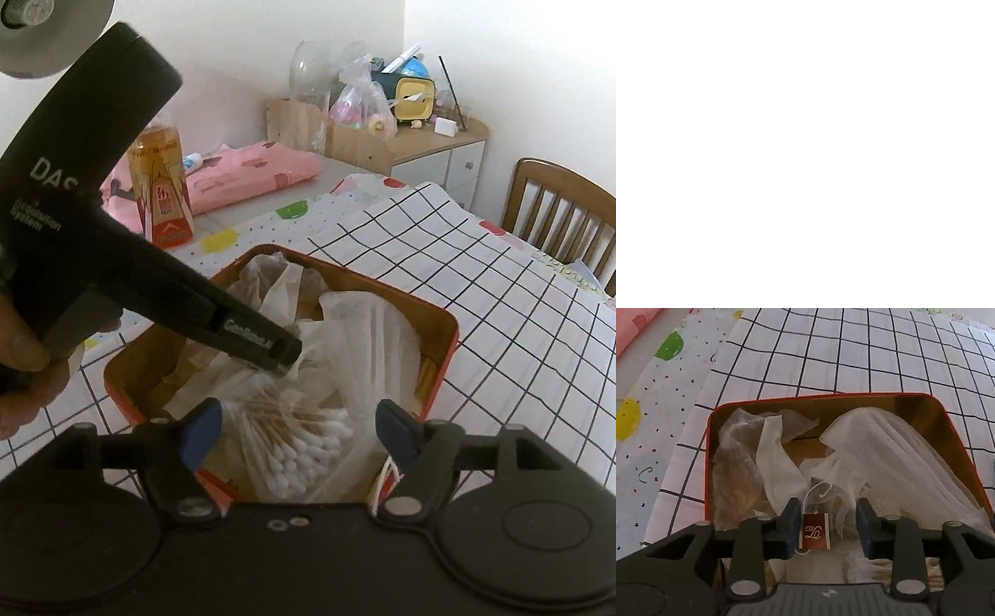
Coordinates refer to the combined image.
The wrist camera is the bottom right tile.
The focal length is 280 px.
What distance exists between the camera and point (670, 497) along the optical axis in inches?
8.41

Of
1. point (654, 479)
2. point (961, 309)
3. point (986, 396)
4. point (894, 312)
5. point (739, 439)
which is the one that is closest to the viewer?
point (739, 439)

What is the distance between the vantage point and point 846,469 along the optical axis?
0.19 m

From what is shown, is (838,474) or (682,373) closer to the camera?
(838,474)

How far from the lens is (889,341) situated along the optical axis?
1.133ft

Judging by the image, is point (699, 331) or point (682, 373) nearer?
point (682, 373)

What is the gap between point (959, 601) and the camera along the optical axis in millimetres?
50

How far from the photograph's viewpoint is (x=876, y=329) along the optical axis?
0.36m

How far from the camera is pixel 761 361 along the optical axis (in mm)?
304

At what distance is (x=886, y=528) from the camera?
10.0 cm

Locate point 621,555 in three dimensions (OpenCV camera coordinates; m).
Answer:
(-0.152, 0.080, 0.187)

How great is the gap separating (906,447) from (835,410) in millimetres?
63

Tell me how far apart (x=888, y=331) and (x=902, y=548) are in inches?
14.23

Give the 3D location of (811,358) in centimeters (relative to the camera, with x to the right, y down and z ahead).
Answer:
(0.5, -12.0, 31.3)

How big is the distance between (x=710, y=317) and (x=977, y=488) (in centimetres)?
38.0

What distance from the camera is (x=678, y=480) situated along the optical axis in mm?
222

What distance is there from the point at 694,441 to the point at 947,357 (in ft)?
1.13
